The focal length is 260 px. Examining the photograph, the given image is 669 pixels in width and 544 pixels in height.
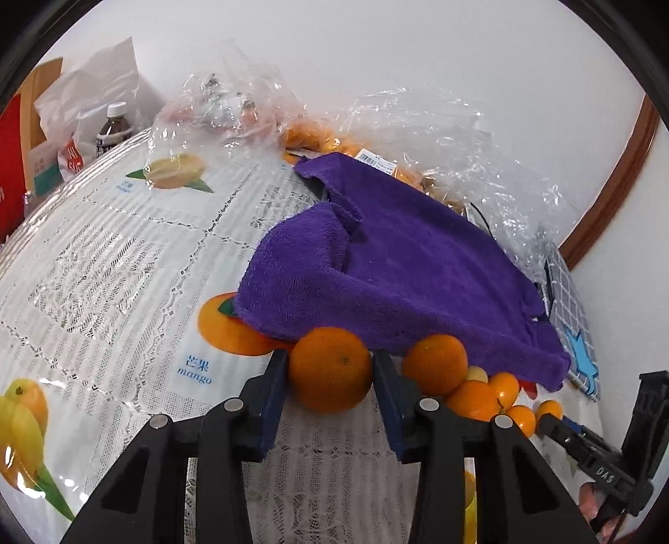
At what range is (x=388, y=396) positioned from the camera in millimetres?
84

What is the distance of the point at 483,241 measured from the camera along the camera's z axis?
0.32 metres

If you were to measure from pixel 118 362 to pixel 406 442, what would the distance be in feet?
0.41

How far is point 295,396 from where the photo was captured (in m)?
0.11

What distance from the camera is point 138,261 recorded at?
12.3 cm

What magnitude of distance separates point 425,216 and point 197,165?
0.890 feet

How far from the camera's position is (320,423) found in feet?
0.37

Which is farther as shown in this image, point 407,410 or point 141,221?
point 141,221

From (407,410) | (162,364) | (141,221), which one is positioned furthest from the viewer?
(141,221)

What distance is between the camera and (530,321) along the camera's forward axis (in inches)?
10.62

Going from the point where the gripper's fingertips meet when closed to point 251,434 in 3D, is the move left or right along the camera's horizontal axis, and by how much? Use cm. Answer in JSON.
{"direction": "left", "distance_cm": 2.4}

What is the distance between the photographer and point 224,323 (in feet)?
0.41

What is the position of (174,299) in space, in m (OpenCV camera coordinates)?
(-0.084, 0.005, 0.121)

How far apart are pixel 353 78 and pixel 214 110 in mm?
261

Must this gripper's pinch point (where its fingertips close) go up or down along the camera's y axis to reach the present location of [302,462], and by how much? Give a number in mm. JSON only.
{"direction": "down", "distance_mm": 43}

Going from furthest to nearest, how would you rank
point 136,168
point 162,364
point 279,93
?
point 279,93 → point 136,168 → point 162,364

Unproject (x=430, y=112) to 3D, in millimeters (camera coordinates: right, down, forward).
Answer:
(161, -286, 320)

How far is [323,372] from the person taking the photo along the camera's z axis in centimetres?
10.2

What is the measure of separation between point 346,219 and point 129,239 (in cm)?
15.6

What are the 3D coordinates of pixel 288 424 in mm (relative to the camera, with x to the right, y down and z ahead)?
(-19, 62, 107)

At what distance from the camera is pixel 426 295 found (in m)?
0.21

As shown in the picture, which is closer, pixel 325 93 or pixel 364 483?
pixel 364 483

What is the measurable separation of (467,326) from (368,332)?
0.07 m

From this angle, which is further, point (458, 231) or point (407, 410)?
point (458, 231)

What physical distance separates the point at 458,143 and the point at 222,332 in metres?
0.45

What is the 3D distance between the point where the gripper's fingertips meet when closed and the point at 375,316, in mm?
33

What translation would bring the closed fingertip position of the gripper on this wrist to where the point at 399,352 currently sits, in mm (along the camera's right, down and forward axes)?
(43, 4, 24)
